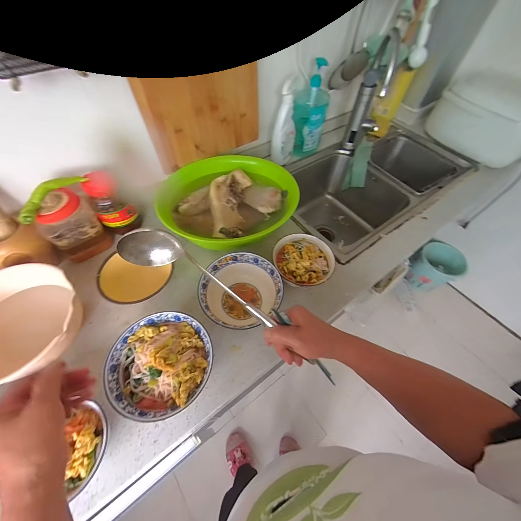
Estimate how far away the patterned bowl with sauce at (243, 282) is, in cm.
52.8
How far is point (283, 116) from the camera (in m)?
0.728
